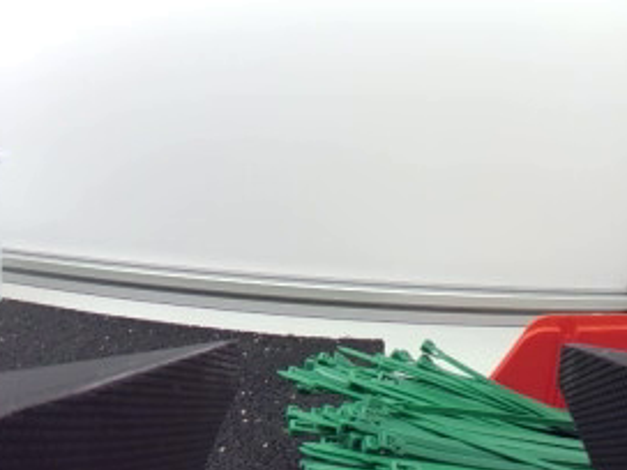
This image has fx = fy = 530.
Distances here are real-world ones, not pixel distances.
Prompt: Length of the straight line joining the spot at (284, 213) and the spot at (254, 100)? Use a full sentence.
Response: The spot at (284, 213) and the spot at (254, 100) are 0.141 m apart.

Prompt: Tell me how far into the scene the spot at (35, 63) sits, measured from the camera. Use a full sentence.
Response: From the lens, the spot at (35, 63) is about 0.639 m away.

Prompt: Estimate depth: the spot at (284, 213). Use a full sentence.
Response: The estimated depth of the spot at (284, 213) from the camera is 0.641 m.

Prompt: which one is more distant the spot at (425, 367) or the spot at (79, 77)
Use a full sentence.
Response: Of the pair the spot at (425, 367) and the spot at (79, 77), the one farther out is the spot at (79, 77).

Prompt: Estimate how far from the lens the spot at (254, 100) is. Use a full sentence.
Response: The distance between the lens and the spot at (254, 100) is 0.611 m.

Prompt: Could you check if the spot at (335, 249) is closer to the camera than 0.4 m?
Response: No.

